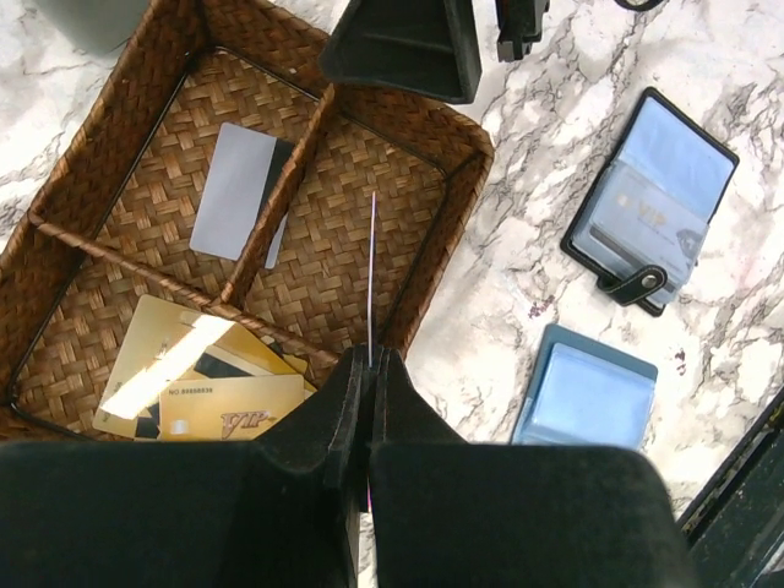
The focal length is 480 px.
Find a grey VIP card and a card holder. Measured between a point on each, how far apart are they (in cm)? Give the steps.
Grey VIP card: at (249, 158), depth ≈ 31.3 cm
Card holder: at (638, 229), depth ≈ 36.1 cm
Gap in the image plane ≈ 28.2 cm
Depth gap = 36.1 − 31.3 = 4.8 cm
Total distance = √(gap in the image plane² + depth gap²) = √(28.2² + 4.8²) = 28.6 cm
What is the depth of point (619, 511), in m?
0.030
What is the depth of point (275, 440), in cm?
7.7
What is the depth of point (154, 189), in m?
0.302
